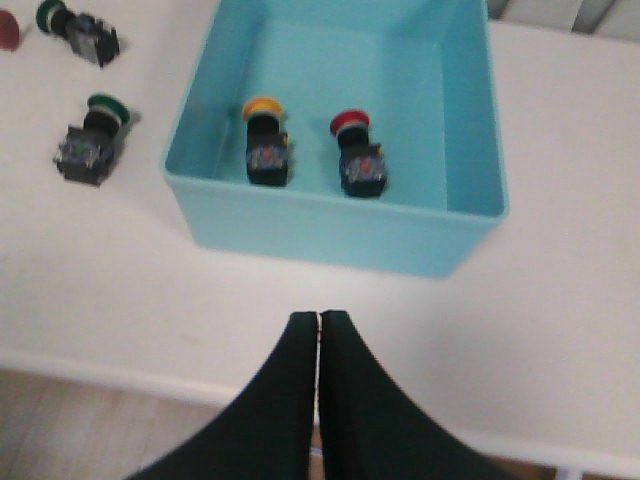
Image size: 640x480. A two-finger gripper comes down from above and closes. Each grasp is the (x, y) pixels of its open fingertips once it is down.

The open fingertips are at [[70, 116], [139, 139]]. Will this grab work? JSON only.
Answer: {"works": true}

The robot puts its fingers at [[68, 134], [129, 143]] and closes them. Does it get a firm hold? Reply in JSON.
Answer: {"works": true}

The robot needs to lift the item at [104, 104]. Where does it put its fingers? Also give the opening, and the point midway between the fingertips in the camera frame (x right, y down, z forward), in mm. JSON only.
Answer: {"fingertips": [[80, 114], [104, 186]], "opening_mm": 89, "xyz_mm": [-201, -71, 445]}

